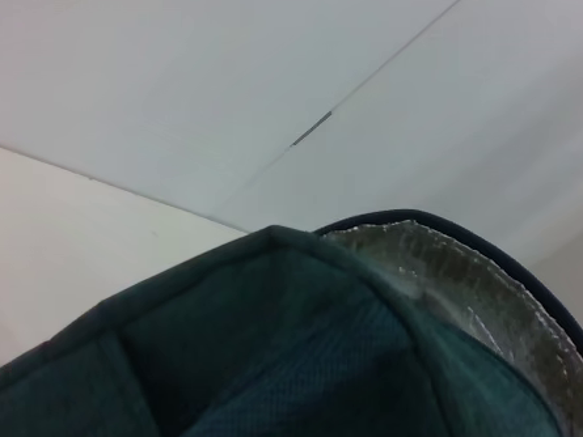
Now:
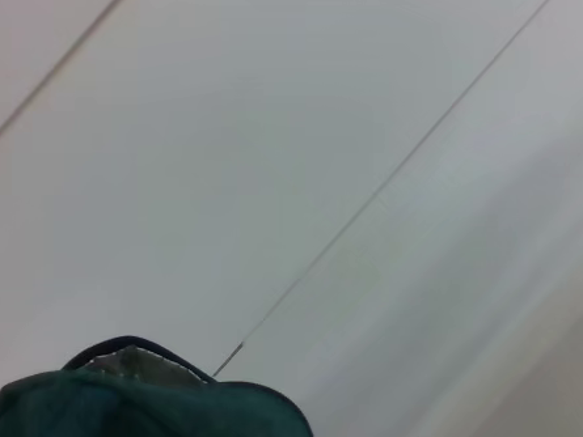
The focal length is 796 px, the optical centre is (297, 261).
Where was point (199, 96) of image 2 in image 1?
out of view
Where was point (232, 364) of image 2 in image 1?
[317, 134]
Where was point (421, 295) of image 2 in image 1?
[544, 88]
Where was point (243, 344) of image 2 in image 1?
[332, 113]
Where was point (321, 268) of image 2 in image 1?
[439, 35]
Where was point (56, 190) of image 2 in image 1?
out of view
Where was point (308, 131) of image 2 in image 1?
out of view
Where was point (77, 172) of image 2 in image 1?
out of view
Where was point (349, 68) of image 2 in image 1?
out of view
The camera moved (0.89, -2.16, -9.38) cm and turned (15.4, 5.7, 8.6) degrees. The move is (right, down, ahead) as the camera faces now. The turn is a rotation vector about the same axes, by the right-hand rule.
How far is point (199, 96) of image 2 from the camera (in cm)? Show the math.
In image 1: out of view, so can't triangulate
Estimated depth ≈ 52.1 cm
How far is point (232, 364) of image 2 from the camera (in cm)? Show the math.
In image 1: (317, 134)
Lens distortion: small
Without the rotation = (317, 134) rotated by (-15.4, -5.7, -8.6) degrees = (235, 353)
Disparity in y = 353 - 364 = -11 px
Pixels from centre = 353 - 261 = 92 px
Depth = (focal length · move down - pixels from centre · move ahead) / disparity = (796 · (-2.16) - 92 · (-9.38)) / (-11) = (-1719.36 - (-862.96)) / (-11) = -856.4 / (-11) = 77.9 cm
